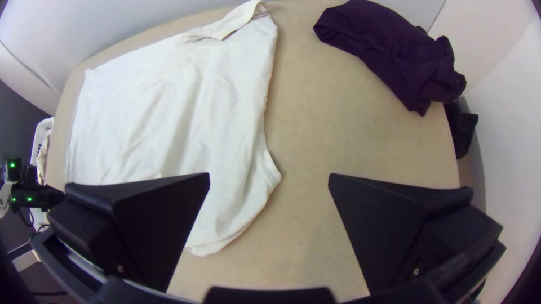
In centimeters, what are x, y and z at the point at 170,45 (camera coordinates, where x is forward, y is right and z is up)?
(37.7, -23.4, 19.4)

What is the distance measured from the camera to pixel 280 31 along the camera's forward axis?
35.3cm

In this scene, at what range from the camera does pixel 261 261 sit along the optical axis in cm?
22.1

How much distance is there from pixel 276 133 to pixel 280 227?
134mm

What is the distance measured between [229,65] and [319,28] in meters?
0.18

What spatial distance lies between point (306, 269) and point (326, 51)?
14.11 inches

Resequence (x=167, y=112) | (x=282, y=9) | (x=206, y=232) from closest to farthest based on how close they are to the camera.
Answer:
1. (x=206, y=232)
2. (x=167, y=112)
3. (x=282, y=9)

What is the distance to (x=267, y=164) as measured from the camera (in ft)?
0.87

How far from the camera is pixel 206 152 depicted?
27.5 cm

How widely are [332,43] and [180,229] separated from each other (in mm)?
362

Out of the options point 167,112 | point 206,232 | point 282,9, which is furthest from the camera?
point 282,9

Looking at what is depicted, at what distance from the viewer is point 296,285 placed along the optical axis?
20.3 centimetres

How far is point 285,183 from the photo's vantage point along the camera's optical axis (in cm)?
25.7

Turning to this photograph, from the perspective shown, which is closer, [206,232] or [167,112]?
[206,232]

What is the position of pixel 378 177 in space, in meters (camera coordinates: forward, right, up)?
(0.244, 0.156, -0.070)

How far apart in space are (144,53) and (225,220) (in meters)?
0.43

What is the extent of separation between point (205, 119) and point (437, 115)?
1.358ft

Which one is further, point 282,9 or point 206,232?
point 282,9

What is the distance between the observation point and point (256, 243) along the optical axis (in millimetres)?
231

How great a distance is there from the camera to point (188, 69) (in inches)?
13.47

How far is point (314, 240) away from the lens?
225 millimetres

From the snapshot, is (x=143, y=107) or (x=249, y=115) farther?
(x=143, y=107)

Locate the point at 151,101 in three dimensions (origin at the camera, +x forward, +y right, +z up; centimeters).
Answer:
(32.5, -23.3, 5.4)
